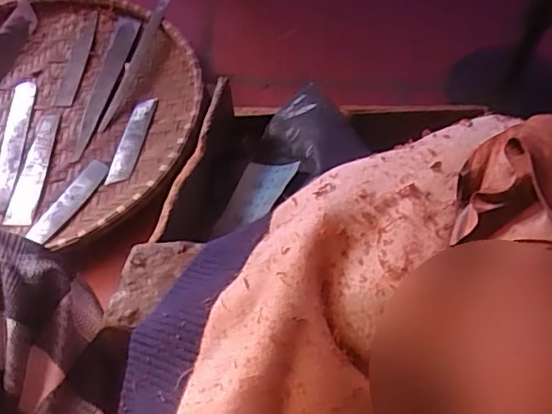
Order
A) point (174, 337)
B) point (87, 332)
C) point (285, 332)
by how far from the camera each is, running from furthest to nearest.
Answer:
point (87, 332) > point (174, 337) > point (285, 332)

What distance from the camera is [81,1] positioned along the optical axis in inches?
24.61

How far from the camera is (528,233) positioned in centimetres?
18.6

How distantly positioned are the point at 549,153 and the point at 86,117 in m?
0.47

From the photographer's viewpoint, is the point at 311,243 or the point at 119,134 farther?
the point at 119,134

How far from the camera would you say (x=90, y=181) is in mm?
514

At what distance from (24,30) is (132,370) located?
1.547 feet

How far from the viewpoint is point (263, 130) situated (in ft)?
1.49

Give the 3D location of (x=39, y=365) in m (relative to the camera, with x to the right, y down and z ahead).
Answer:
(-0.124, 0.083, 0.300)

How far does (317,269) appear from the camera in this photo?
9.76 inches

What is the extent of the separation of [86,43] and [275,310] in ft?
1.53

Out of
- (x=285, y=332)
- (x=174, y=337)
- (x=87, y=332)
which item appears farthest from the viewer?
(x=87, y=332)

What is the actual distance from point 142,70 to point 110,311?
0.34 metres

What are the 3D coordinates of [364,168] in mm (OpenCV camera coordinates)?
(40, -17, 261)

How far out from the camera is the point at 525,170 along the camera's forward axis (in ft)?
0.62

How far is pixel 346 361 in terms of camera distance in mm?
244

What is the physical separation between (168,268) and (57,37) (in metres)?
0.41

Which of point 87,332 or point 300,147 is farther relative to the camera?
point 300,147

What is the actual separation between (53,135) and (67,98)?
4.5cm

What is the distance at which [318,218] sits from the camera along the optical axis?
0.25 meters

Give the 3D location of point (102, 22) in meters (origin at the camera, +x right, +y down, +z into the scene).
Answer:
(-0.189, -0.201, 0.621)

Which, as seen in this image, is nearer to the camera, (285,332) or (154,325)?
(285,332)

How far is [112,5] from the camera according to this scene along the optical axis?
24.35 inches
